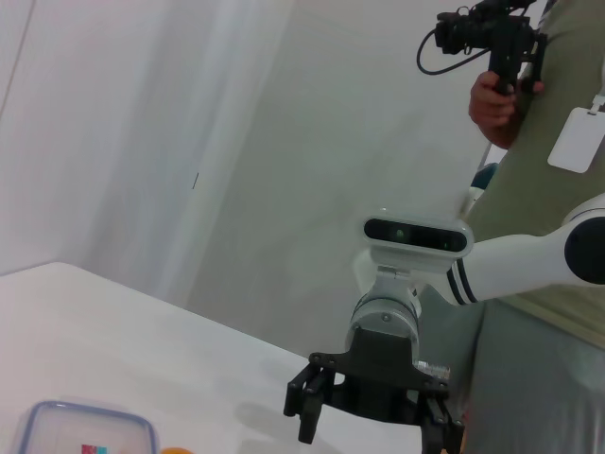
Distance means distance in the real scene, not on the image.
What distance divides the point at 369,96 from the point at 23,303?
114.8 centimetres

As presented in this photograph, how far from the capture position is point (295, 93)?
1602 millimetres

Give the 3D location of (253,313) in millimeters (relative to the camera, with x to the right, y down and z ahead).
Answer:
(-124, 243, 1663)

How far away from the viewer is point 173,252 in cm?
136.9

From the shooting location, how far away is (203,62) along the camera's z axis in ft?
3.600

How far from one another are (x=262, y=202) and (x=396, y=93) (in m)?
0.481

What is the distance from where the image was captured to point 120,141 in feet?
2.917

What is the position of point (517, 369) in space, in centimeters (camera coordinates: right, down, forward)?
(34.4, 21.8, 90.6)

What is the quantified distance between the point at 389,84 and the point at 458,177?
12.77 inches

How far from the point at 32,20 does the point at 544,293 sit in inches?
30.20

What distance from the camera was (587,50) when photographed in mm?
842

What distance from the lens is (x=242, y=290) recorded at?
5.432 feet

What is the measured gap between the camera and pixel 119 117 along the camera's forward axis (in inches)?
33.67

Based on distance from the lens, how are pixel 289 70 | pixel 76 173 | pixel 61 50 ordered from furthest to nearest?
pixel 289 70 → pixel 76 173 → pixel 61 50

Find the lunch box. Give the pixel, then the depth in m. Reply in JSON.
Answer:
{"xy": [80, 437], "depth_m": 0.477}

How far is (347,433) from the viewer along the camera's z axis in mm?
659

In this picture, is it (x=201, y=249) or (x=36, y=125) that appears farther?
(x=201, y=249)

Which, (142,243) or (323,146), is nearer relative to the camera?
(142,243)
